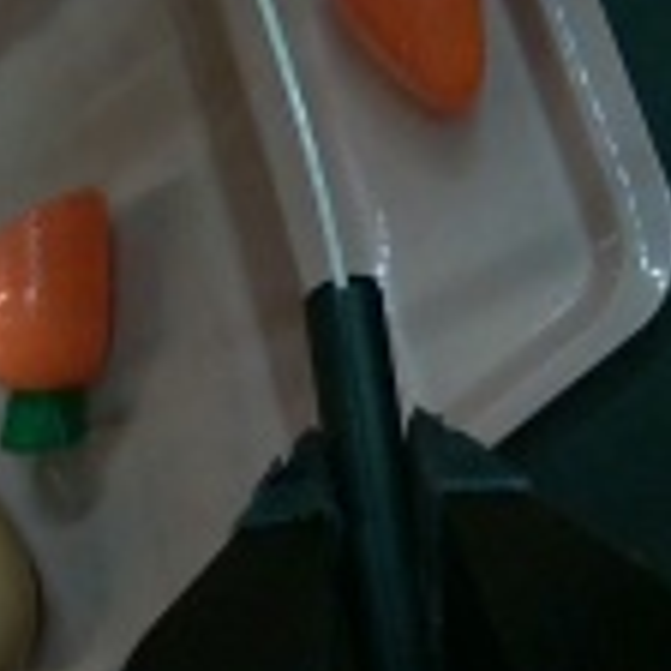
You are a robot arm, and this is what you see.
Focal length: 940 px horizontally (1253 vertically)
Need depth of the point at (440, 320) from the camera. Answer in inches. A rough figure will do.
approximately 9 inches
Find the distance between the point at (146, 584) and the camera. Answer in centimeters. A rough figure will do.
approximately 24 centimeters
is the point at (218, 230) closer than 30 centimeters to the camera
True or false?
true
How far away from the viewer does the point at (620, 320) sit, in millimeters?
approximately 213 millimeters
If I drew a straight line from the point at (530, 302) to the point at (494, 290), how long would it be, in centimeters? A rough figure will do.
approximately 1 centimeter
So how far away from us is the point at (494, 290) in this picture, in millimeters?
approximately 227 millimeters
